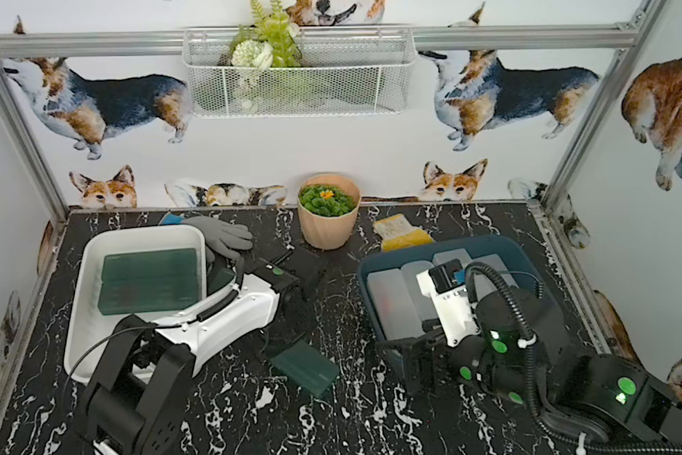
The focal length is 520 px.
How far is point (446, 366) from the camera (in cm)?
58.9
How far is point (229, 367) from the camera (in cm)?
97.6
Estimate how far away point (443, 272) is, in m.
0.579
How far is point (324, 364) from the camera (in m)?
0.967
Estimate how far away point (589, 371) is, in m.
0.494
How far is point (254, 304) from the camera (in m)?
0.639
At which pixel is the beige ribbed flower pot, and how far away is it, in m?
(328, 202), 1.080 m
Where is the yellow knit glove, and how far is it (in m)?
(395, 232), 1.177 m
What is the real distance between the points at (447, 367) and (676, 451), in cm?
21.9
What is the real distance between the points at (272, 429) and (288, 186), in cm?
58.1
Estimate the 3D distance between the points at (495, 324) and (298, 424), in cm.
51.2
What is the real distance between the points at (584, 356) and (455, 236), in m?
0.704
